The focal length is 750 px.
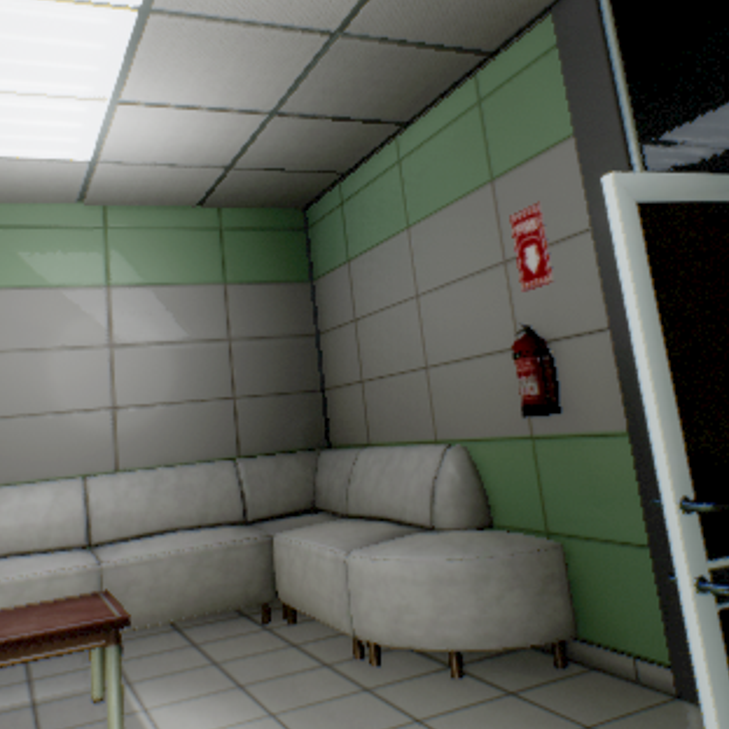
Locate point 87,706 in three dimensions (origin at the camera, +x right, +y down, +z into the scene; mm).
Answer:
(-1454, 1750, 4064)

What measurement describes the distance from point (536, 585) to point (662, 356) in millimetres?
1967

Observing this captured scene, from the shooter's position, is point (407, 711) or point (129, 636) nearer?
point (407, 711)

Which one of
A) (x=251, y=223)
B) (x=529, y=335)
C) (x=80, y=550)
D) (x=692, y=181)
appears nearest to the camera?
(x=692, y=181)

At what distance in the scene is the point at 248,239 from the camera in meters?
6.59

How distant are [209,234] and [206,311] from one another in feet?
2.27

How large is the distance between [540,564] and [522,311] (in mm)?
1319

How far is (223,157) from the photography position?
208 inches

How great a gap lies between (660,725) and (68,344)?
182 inches

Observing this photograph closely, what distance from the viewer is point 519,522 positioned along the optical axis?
4452mm

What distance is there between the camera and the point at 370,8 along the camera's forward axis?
352 centimetres

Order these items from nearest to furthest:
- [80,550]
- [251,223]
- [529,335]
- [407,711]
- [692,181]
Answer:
[692,181] → [407,711] → [529,335] → [80,550] → [251,223]

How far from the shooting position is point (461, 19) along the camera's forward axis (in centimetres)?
375

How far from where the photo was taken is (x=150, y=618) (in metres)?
5.06

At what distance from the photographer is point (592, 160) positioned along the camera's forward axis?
143 inches

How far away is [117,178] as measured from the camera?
5443mm

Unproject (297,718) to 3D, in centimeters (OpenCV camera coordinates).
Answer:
(-32, 159, 366)

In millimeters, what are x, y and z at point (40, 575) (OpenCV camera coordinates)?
(-2049, 1302, 4789)

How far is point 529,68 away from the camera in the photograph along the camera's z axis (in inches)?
158

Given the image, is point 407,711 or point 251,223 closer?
point 407,711

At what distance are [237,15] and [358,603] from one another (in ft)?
10.4

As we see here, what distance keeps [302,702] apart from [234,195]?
3.93m

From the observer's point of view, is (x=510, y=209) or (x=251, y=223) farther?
(x=251, y=223)
